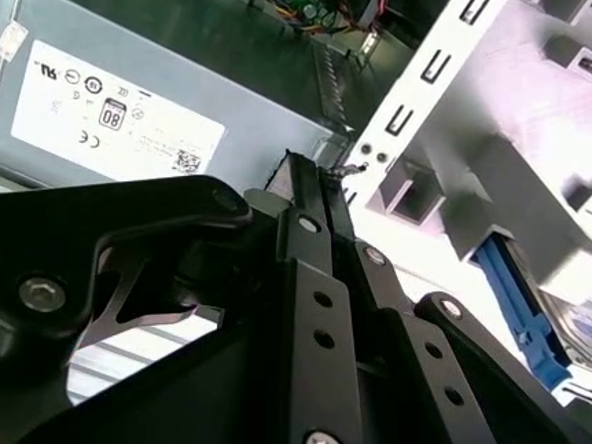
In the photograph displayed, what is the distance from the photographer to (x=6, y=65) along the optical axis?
0.197 metres

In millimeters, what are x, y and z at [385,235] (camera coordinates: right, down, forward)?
(69, 11, 430)

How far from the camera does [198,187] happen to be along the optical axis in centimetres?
11.3

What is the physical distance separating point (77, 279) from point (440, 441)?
0.179ft

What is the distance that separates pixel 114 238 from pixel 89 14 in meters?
0.135

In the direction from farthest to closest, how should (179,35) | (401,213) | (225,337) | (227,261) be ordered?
(401,213)
(179,35)
(227,261)
(225,337)

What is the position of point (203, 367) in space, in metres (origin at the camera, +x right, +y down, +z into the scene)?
(-0.013, 0.021, 0.077)

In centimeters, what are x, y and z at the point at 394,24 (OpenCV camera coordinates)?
(3.5, -7.1, 19.6)

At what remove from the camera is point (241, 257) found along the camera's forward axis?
0.114 m

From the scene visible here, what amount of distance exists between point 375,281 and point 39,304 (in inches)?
2.79

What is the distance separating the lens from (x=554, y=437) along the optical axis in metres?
0.091

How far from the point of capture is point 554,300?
1.084ft

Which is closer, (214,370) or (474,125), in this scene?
(214,370)

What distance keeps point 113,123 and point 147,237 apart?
132 millimetres

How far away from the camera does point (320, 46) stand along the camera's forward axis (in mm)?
326

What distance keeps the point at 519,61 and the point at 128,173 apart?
263 mm

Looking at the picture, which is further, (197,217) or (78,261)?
(197,217)

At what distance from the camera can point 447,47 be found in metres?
0.183

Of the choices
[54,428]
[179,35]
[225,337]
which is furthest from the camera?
[179,35]

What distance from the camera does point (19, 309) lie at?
66 millimetres

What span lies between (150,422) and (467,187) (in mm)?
369

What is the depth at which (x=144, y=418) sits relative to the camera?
65 mm

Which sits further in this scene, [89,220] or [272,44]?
[272,44]
